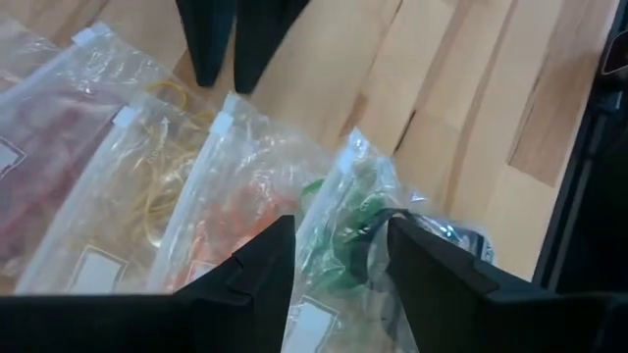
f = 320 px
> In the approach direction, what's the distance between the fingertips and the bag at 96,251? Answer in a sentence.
The gripper's remaining advance to be level with the bag at 96,251 is 6.5 cm.
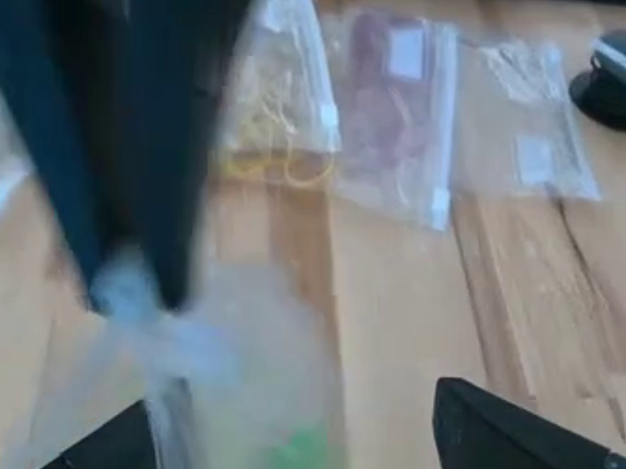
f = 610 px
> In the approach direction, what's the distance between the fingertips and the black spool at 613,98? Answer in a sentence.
The gripper's remaining advance to be level with the black spool at 613,98 is 32.2 cm.
